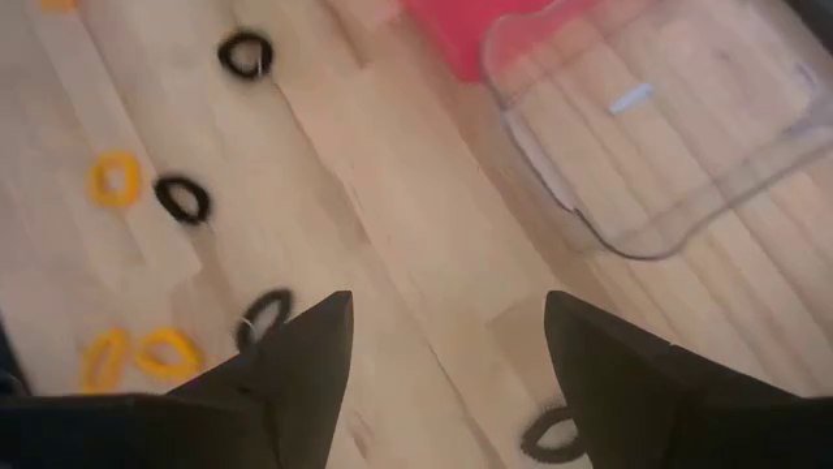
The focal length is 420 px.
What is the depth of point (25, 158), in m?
0.404
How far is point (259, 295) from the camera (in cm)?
36.8
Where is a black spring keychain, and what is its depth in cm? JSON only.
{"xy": [279, 297], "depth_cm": 36.6}
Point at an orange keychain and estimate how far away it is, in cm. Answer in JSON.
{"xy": [113, 160], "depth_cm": 39.0}
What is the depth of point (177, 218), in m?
0.375
